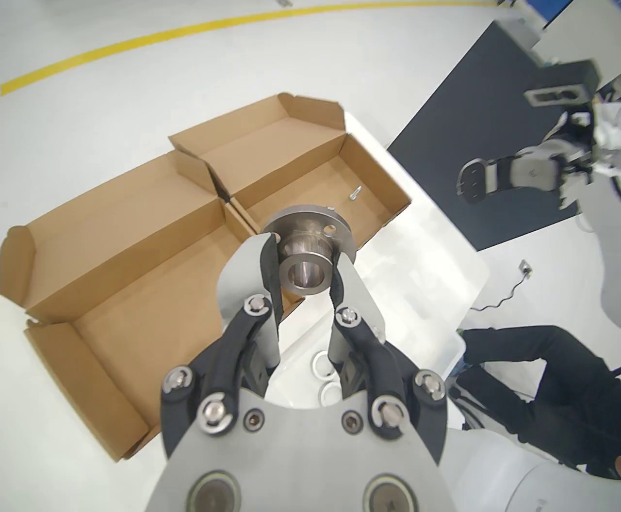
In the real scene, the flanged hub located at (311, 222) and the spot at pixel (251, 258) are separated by 38 millimeters, point to point.
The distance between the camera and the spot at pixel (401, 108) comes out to 1878 millimeters.
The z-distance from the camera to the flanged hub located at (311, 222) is 121 millimeters.
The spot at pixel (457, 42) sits 2606 millimeters from the camera.
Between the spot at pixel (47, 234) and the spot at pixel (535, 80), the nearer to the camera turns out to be the spot at pixel (47, 234).
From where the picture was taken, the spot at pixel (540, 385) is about 944 millimeters away.
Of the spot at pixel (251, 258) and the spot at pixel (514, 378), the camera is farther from the spot at pixel (514, 378).
